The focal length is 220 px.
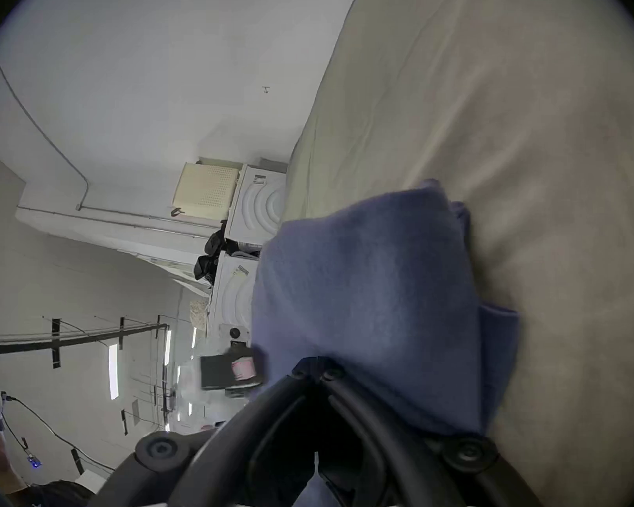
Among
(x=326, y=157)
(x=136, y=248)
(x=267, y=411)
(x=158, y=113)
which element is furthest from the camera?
(x=136, y=248)

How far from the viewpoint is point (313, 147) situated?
475 millimetres

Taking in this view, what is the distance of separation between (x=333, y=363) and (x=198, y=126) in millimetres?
1662

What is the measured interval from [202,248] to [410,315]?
2363 millimetres

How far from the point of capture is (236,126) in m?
1.24

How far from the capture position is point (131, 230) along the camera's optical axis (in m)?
1.91

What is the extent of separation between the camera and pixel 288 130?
1.26m

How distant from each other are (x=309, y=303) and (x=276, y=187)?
1.48m

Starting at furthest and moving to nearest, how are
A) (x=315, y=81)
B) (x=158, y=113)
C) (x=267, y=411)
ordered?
(x=158, y=113), (x=315, y=81), (x=267, y=411)

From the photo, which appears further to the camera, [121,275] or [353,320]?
[121,275]

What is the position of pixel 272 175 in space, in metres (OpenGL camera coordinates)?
(-0.314, 0.547, -1.496)

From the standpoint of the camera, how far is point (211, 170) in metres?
1.53

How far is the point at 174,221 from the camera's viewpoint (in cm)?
205.7

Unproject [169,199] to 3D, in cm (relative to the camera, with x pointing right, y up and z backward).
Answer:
(-162.1, 61.2, -208.1)

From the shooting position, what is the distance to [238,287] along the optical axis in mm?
1265

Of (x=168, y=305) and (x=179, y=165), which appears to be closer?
(x=179, y=165)

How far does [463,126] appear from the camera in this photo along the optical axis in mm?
69

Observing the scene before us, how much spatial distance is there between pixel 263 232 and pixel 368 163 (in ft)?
4.20

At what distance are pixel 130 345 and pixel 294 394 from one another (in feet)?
13.87

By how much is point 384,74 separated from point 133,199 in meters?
2.87

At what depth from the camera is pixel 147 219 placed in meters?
1.98

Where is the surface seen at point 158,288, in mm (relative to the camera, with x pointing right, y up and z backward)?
(-2590, -549, -3026)

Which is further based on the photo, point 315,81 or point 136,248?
point 136,248
